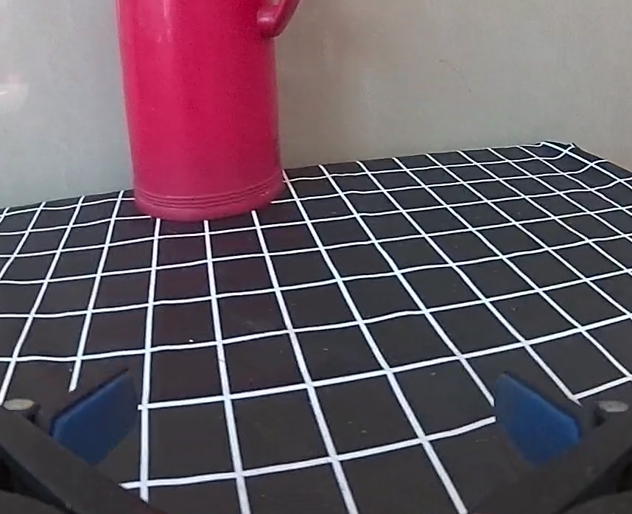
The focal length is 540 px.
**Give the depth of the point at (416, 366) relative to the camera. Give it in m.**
0.265 metres

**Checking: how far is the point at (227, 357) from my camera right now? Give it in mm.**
276 millimetres

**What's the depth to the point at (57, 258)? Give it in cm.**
38.0 centimetres

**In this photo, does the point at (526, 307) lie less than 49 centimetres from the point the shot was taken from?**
yes

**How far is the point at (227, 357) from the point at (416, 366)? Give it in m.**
0.096 metres

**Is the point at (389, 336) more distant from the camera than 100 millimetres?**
yes

